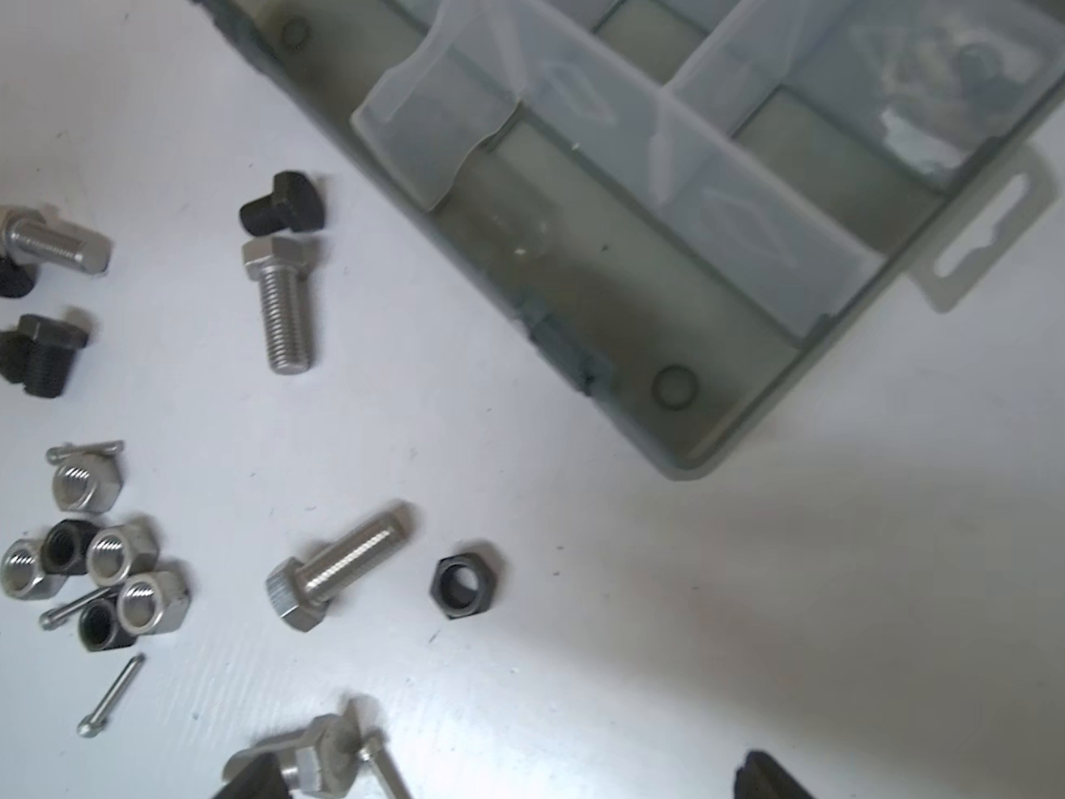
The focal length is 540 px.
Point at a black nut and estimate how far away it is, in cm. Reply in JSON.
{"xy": [463, 575], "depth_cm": 20.4}
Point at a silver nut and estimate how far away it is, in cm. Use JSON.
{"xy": [123, 552], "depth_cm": 23.5}
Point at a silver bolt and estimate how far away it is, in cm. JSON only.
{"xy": [96, 717], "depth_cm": 22.8}
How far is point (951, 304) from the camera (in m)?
0.18
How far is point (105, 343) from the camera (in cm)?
26.2
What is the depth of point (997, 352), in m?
0.18
